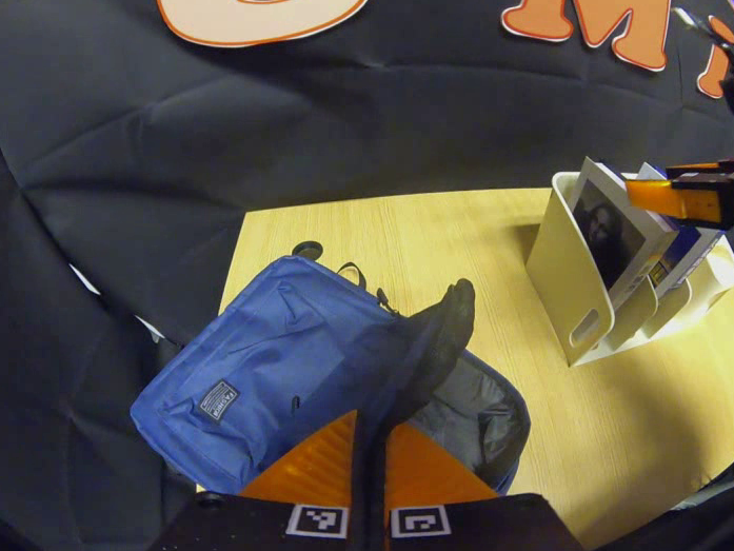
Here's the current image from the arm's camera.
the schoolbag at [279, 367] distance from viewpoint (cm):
33
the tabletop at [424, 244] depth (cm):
58
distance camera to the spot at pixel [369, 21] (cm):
31
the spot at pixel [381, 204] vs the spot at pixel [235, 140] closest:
spot at pixel [235, 140]
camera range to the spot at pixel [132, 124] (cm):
38
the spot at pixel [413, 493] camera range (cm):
8
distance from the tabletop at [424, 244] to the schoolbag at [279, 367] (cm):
36
